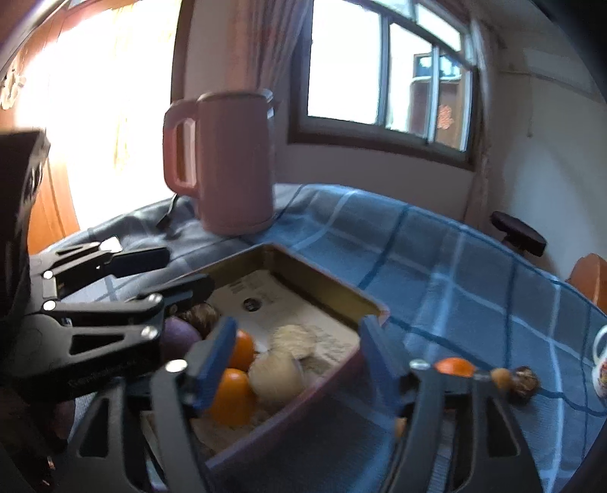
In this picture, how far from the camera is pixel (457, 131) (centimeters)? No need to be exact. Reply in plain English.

That's 151cm.

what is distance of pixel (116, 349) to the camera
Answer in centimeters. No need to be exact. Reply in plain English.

Close to 6cm.

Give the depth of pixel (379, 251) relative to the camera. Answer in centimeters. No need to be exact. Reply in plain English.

It's roughly 32cm from the lens.

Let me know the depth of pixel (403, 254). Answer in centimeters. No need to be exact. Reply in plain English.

About 30cm.

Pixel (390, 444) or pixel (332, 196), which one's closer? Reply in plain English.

I'd say pixel (390, 444).

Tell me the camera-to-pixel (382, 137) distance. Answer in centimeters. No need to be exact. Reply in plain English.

Roughly 123cm.

